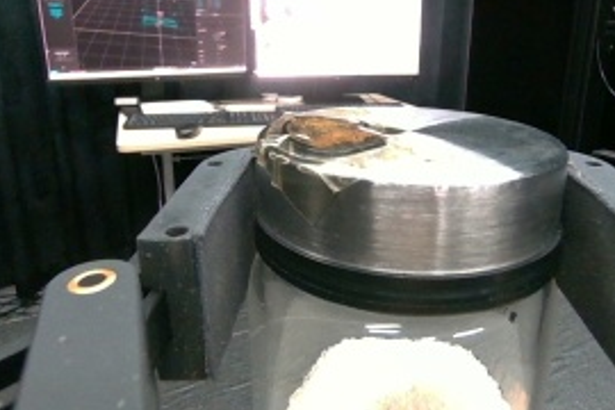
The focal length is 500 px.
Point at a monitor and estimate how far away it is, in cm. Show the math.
Position in the image: (142, 19)
Opposite edges: (39, 18), (244, 18)
Size in the image = 244 - 39 = 205 px
Physical size: about 66.6 cm
Depth = focal length * physical size / size in the image = 500 * 66.6 / 205 = 162.4 cm
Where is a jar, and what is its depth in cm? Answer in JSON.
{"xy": [411, 194], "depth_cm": 7.0}
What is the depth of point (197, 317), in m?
0.073
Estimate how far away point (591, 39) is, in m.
1.209
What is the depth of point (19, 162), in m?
1.789
